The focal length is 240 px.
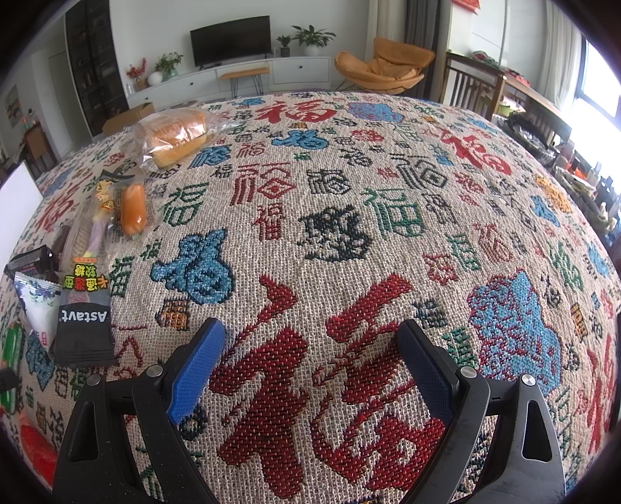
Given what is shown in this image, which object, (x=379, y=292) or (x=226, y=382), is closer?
(x=226, y=382)

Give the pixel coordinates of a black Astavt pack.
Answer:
[84,330]

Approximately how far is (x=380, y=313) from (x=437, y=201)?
4.60 inches

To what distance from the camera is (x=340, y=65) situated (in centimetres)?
135.7

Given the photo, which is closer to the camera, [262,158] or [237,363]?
[237,363]

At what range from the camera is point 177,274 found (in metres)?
0.137

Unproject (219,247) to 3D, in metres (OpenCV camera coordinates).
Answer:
(-0.058, -0.006, 0.150)

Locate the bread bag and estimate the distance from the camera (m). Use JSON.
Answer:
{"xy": [175, 136], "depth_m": 0.191}

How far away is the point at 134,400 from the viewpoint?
0.048m

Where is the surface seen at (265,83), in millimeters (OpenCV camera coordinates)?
(-437, -1788, 1979)

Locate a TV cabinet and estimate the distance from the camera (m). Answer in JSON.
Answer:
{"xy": [285, 72], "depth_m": 1.910}

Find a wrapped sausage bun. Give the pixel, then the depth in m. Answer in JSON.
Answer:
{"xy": [132, 209], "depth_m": 0.156}

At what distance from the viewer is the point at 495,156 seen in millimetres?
251

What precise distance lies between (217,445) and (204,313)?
7.2cm

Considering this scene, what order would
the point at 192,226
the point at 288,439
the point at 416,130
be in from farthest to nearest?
the point at 416,130, the point at 192,226, the point at 288,439

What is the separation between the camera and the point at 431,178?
0.201 meters

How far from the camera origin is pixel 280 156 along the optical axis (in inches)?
8.60

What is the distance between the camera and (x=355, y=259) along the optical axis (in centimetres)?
14.3

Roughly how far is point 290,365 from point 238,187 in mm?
149

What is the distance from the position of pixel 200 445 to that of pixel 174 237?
0.451 ft

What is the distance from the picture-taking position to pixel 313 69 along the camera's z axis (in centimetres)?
191.3
